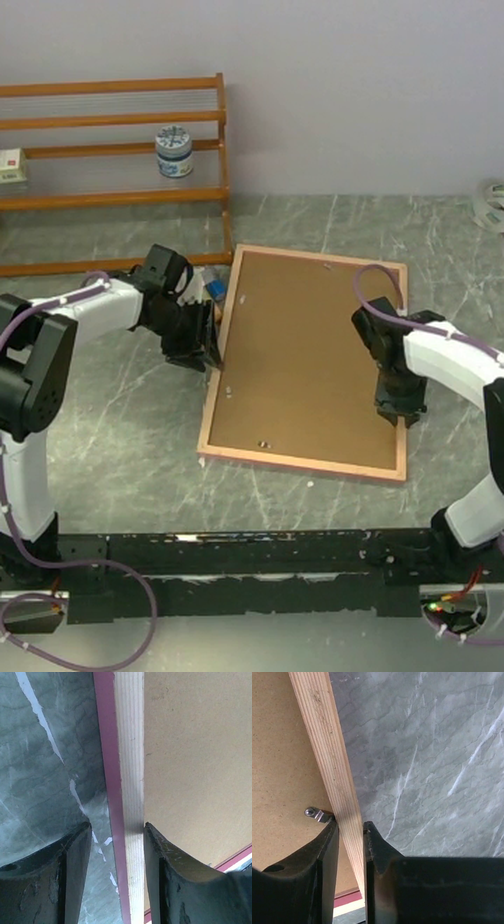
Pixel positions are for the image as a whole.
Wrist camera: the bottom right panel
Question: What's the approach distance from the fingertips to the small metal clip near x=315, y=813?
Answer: 0.009 metres

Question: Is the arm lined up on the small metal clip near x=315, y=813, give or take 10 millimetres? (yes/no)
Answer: No

